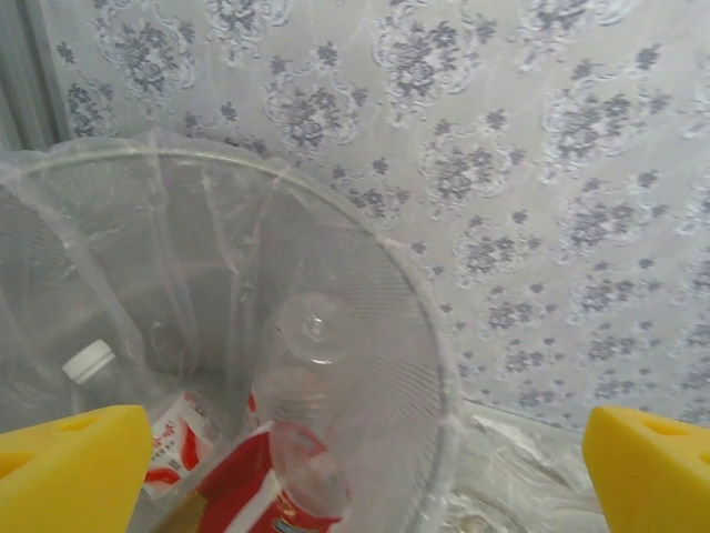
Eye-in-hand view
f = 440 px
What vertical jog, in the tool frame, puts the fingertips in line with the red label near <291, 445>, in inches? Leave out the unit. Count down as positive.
5.6

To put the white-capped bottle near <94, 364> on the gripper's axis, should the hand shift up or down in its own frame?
down

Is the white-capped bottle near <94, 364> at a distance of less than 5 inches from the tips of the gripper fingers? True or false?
False

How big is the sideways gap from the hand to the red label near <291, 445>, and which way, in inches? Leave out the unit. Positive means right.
-1.8

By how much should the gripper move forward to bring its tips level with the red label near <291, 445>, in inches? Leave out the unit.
4.9

